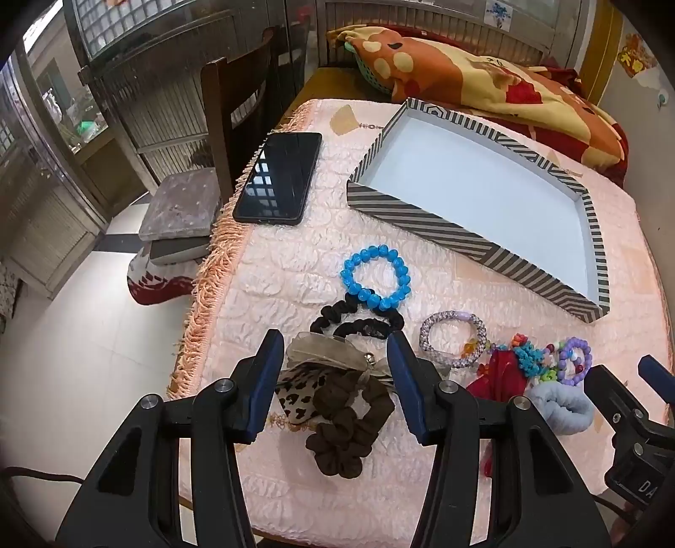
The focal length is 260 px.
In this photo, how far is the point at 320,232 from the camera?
0.809 feet

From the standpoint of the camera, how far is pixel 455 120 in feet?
0.976

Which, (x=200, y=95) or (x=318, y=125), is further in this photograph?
(x=200, y=95)

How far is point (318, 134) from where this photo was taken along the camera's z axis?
31.3 centimetres

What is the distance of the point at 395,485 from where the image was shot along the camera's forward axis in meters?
0.145

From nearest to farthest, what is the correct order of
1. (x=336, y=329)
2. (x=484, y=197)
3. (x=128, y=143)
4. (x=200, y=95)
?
(x=336, y=329)
(x=484, y=197)
(x=200, y=95)
(x=128, y=143)

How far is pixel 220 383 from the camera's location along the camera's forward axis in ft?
0.251

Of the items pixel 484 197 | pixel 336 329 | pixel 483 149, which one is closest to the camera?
pixel 336 329

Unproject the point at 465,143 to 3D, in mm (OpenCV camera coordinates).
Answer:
(194, -196, 315)

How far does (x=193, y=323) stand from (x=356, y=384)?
0.492 ft

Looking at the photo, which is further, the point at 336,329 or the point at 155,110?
the point at 155,110

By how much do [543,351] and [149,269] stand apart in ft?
3.084

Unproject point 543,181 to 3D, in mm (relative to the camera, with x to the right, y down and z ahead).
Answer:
(327, -148, 288)

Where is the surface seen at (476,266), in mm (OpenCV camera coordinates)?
(137, -9, 226)

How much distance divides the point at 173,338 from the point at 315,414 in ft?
3.539

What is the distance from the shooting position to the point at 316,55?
0.510 metres

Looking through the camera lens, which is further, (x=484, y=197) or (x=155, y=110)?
(x=155, y=110)

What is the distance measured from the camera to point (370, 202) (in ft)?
0.772

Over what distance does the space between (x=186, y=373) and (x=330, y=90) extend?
529 mm

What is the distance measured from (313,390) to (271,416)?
40 millimetres

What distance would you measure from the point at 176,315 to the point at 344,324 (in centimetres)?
110.6

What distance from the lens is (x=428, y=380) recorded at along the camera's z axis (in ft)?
0.269

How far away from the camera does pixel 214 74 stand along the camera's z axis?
24.7 centimetres
